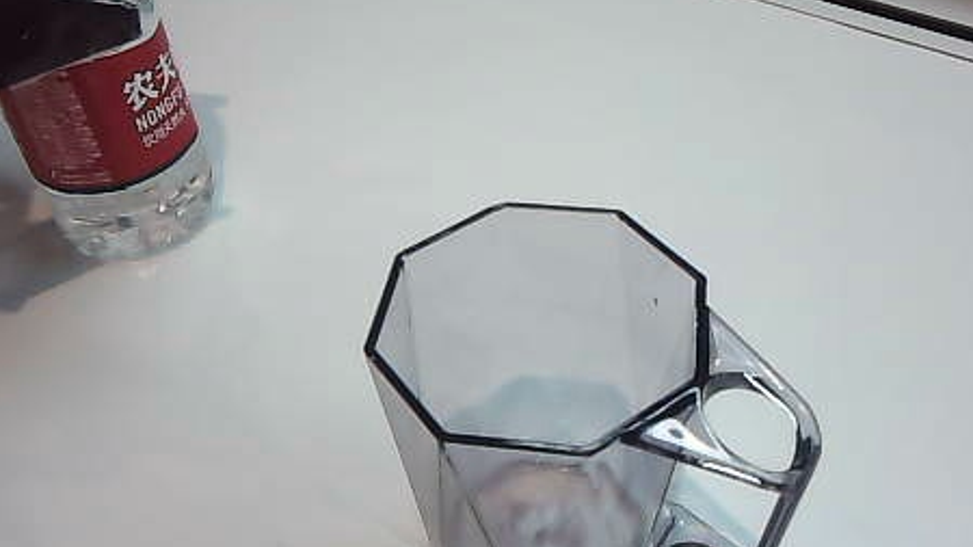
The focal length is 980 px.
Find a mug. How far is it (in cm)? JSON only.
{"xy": [552, 351], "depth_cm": 28.2}
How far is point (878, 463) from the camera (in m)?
0.311
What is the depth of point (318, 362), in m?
0.350
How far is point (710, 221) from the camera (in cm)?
39.4
